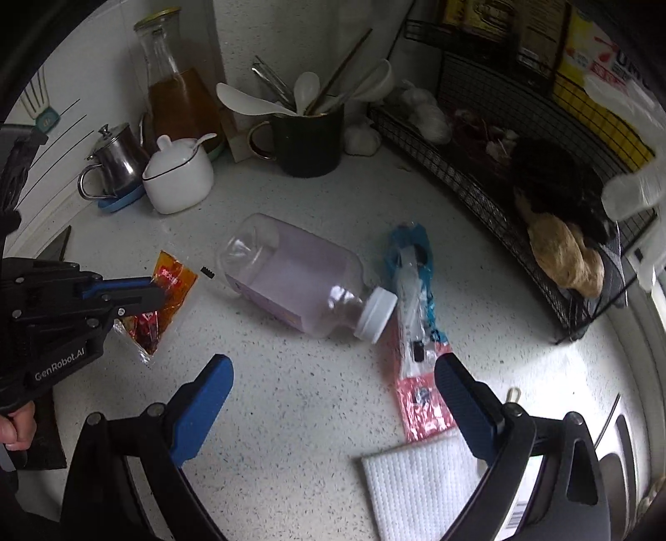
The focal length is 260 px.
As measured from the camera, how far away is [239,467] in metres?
0.142

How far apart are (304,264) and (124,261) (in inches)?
9.72

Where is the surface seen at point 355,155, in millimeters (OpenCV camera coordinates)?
(29, -180, 323)

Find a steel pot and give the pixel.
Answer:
(110, 165)

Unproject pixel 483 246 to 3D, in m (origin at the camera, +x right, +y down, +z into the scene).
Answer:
(0.164, -0.040, 0.245)

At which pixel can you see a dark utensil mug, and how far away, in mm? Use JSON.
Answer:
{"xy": [310, 142], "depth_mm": 253}

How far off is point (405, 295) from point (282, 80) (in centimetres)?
29.5

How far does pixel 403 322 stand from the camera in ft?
0.577

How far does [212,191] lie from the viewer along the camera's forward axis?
11.34 inches

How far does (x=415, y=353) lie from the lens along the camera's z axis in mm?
170

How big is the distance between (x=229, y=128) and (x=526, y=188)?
1.235 ft

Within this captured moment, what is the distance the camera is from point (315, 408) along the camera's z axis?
168 mm

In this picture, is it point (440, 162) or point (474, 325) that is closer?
point (474, 325)

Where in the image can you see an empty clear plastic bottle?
(300, 279)

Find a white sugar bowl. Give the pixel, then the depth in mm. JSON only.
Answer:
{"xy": [179, 177], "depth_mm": 227}

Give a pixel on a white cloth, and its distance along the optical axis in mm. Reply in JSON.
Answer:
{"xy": [416, 491], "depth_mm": 129}

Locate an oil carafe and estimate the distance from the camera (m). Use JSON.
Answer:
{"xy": [179, 92], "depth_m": 0.222}

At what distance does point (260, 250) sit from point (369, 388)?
132mm

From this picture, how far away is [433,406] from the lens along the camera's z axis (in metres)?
0.163

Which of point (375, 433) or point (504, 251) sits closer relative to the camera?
point (375, 433)

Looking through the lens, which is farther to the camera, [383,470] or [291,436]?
[291,436]

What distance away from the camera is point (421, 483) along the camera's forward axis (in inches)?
5.15

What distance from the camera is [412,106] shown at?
26.0 cm
